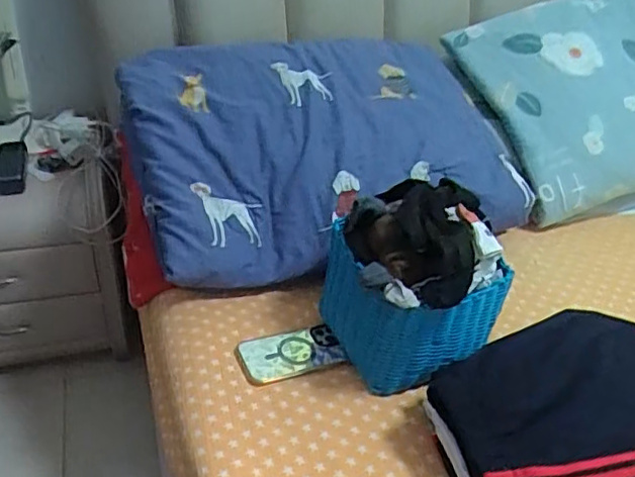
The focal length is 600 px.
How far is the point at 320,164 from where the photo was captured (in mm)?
1019

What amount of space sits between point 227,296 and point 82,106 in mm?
923

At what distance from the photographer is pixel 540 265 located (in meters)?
1.093

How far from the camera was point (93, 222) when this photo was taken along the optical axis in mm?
1272

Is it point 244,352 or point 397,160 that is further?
point 397,160

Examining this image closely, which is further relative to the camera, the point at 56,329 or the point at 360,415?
the point at 56,329

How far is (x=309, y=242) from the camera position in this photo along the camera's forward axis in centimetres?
97.2

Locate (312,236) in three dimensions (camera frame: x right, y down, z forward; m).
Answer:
(-0.007, -0.002, 0.976)

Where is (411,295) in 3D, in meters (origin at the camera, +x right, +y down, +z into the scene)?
(0.113, 0.069, 0.725)

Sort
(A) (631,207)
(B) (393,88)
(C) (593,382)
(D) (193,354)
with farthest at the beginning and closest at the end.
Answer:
(A) (631,207) → (B) (393,88) → (D) (193,354) → (C) (593,382)

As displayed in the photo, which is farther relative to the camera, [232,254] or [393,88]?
[393,88]

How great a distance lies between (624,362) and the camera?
2.484 ft

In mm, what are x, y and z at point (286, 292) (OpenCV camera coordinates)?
(-51, 89, 990)

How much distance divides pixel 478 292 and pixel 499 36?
738mm

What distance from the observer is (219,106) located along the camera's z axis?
40.44 inches

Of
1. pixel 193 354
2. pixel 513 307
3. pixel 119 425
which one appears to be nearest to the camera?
pixel 193 354

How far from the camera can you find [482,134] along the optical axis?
1152 millimetres

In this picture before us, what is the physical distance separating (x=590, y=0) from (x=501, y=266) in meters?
0.853

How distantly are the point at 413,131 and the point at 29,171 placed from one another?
0.836 metres

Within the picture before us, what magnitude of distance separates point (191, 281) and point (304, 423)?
0.987ft

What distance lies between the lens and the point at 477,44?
1294 millimetres

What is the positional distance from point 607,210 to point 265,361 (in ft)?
2.747

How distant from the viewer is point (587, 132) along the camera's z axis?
1154 mm
